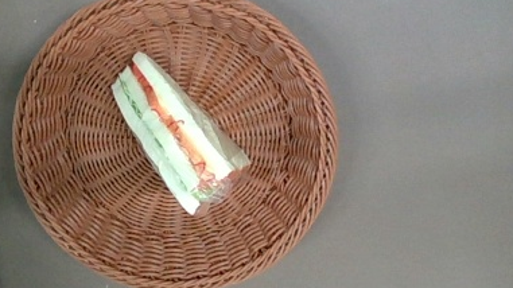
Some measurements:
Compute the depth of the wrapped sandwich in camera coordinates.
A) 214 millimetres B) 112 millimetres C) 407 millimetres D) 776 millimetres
C) 407 millimetres
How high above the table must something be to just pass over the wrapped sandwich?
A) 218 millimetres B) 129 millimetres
B) 129 millimetres
